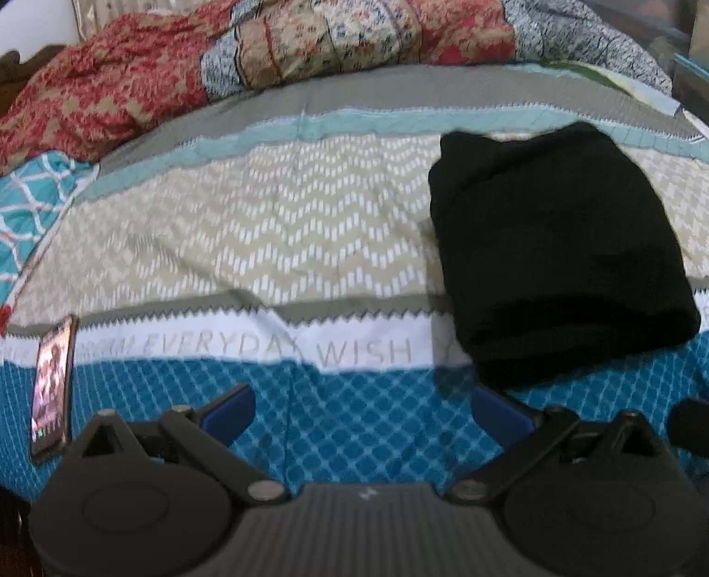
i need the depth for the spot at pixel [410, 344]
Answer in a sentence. The z-distance from the camera to the spot at pixel [410, 344] is 229 millimetres.
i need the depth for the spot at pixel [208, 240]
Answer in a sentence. The z-distance from the camera to the spot at pixel [208, 240] is 315 millimetres.
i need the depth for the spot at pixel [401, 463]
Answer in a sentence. The z-distance from the camera to the spot at pixel [401, 463] is 173 millimetres.
